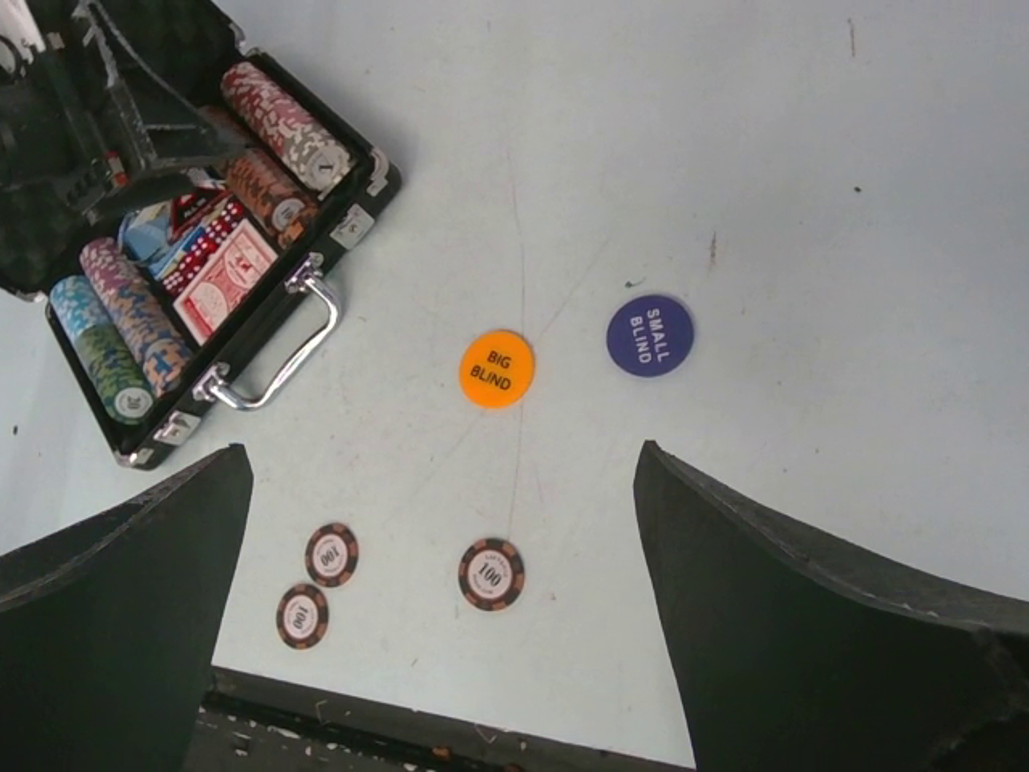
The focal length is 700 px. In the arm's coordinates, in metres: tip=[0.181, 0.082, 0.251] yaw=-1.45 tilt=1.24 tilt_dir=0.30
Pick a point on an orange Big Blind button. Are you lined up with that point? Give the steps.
Orange Big Blind button: at (499, 357)
Spot straight below the gripper: (662, 542)
Gap right in the image ≈ -0.088 m
Gap up in the image ≈ 0.114 m
Image right, in the arm's axes = (cos(yaw), sin(yaw)) = (cos(-1.45), sin(-1.45)) = (0.121, -0.993)
Image up, in the arm's axes = (-sin(yaw), cos(yaw)) = (0.993, 0.121)
Move = gap right × image right + gap up × image up = -0.088 × (0.121, -0.993) + 0.114 × (0.993, 0.121) = (0.103, 0.101) m
New position = tip + move = (0.181, 0.082) + (0.103, 0.101) = (0.284, 0.183) m
Distance to move = √(0.103² + 0.101²) = 0.144 m
Lined up (within 0.02 m)? 0.144 ≥ 0.02, so no
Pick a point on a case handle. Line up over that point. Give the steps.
Case handle: at (216, 390)
Spot straight below the gripper: (662, 542)
Gap right in the image ≈ -0.296 m
Gap up in the image ≈ 0.116 m
Image right, in the arm's axes = (cos(yaw), sin(yaw)) = (cos(-1.45), sin(-1.45)) = (0.121, -0.993)
Image up, in the arm's axes = (-sin(yaw), cos(yaw)) = (0.993, 0.121)
Move = gap right × image right + gap up × image up = -0.296 × (0.121, -0.993) + 0.116 × (0.993, 0.121) = (0.079, 0.308) m
New position = tip + move = (0.181, 0.082) + (0.079, 0.308) = (0.260, 0.390) m
Distance to move = √(0.079² + 0.308²) = 0.318 m
Lined up to begin with (within 0.02 m)? 0.318 ≥ 0.02, so no
